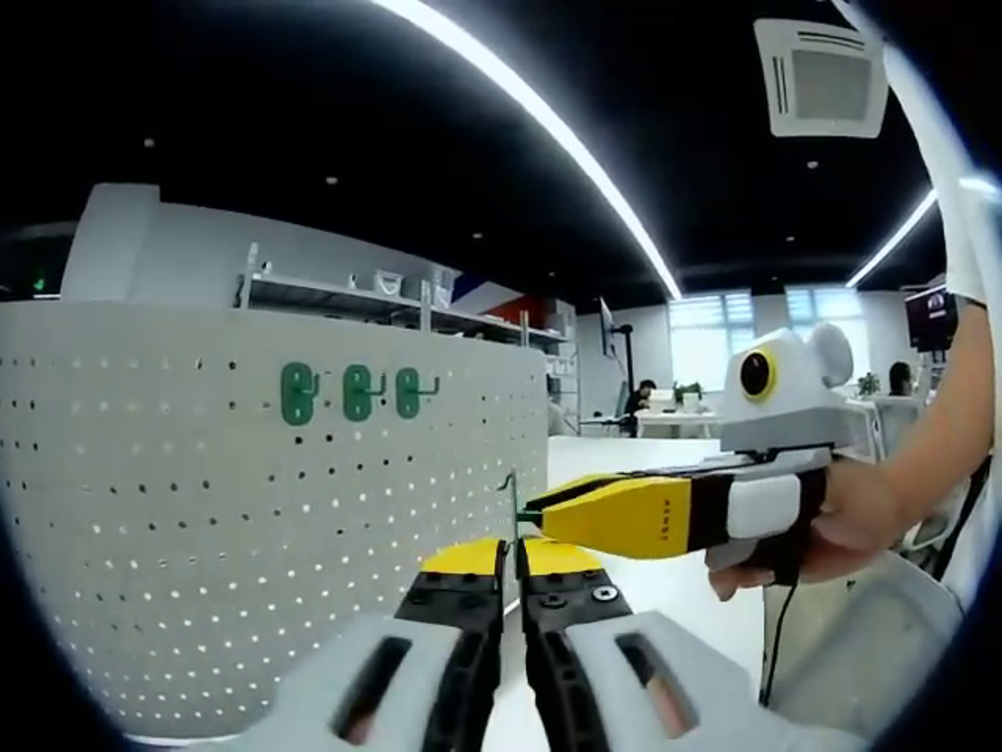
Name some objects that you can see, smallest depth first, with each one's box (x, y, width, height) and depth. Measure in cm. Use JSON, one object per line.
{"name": "green hook", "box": [280, 362, 39, 64], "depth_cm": 20.4}
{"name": "green hook", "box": [343, 363, 44, 58], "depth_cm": 24.5}
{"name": "green hook", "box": [396, 367, 44, 53], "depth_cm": 28.5}
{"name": "metal shelf", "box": [238, 273, 329, 73], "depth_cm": 181.6}
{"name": "black monitor", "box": [598, 298, 17, 61], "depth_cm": 208.4}
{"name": "white desk", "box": [636, 410, 84, 30], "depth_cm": 318.2}

